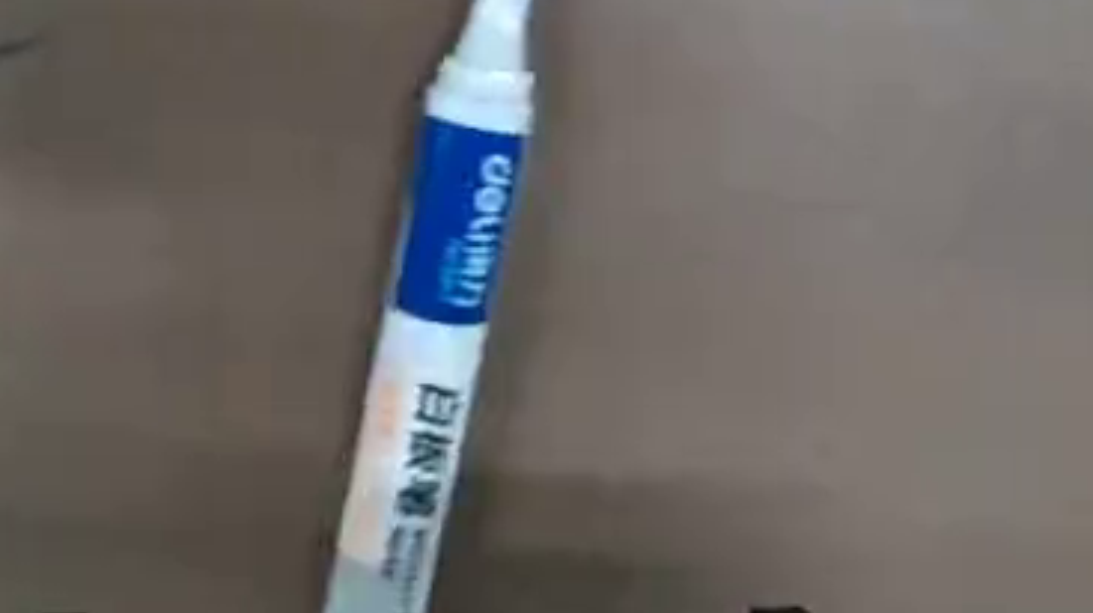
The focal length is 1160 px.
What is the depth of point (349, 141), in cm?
17.1
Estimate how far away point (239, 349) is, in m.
0.178
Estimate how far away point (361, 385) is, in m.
0.179
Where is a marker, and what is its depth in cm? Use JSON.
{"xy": [418, 364], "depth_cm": 16.5}
